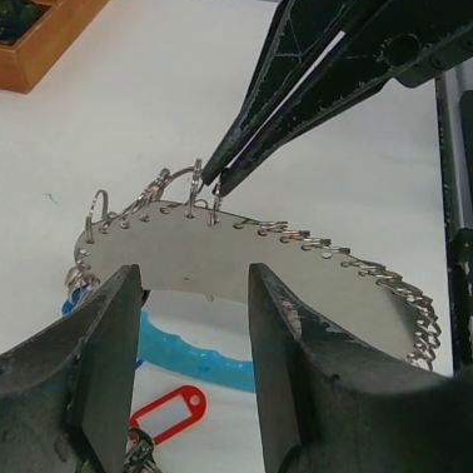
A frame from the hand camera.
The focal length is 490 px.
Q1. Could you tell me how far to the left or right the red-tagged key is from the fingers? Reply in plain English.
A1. Probably 1.1 centimetres to the left.

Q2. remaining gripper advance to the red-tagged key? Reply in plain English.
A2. 1.2 centimetres along the approach axis.

